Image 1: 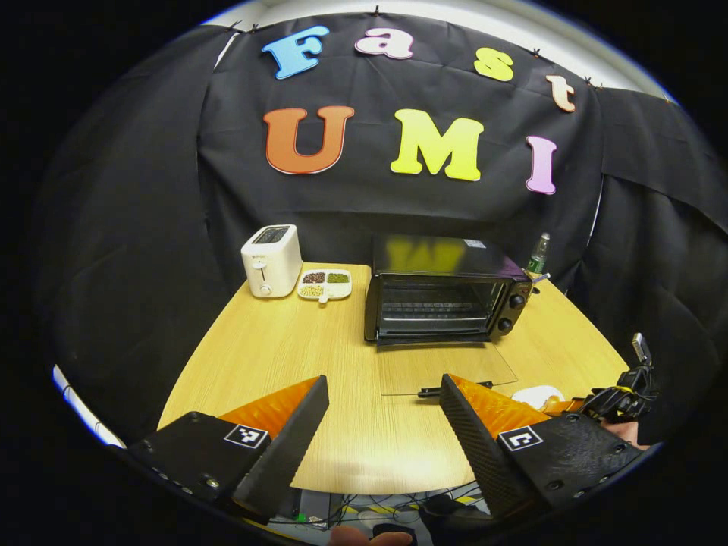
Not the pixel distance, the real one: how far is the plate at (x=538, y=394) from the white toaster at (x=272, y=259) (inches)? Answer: about 26.4 inches
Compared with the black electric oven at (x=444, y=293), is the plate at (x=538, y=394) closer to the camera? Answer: yes
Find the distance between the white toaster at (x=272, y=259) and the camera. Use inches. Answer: about 21.7 inches
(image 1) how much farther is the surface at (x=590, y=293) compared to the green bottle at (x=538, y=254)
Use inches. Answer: about 4.9 inches
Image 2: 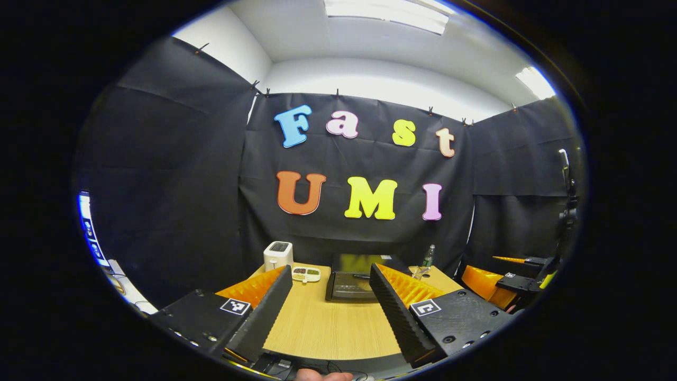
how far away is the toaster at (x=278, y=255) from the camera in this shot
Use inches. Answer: about 27.1 inches
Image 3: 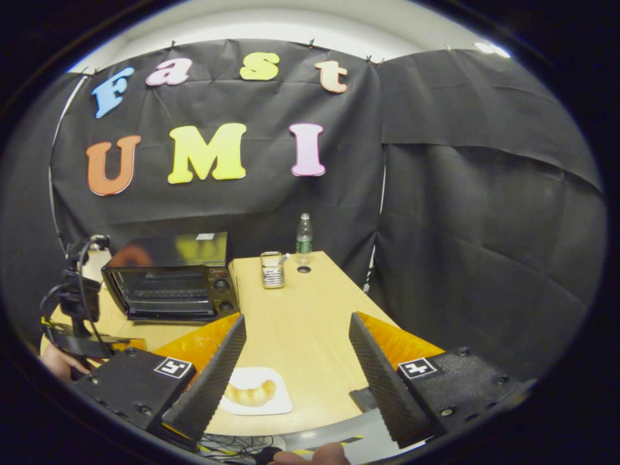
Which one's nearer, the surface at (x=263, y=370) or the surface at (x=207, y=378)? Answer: the surface at (x=207, y=378)
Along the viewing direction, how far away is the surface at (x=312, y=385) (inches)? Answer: about 11.3 inches
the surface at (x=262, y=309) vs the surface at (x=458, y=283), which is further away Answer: the surface at (x=458, y=283)
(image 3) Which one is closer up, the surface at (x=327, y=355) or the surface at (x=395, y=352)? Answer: the surface at (x=395, y=352)
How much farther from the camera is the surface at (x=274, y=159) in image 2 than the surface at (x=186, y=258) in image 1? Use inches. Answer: 14.0 inches
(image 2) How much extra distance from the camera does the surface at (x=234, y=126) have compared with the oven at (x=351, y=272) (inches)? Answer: about 9.9 inches
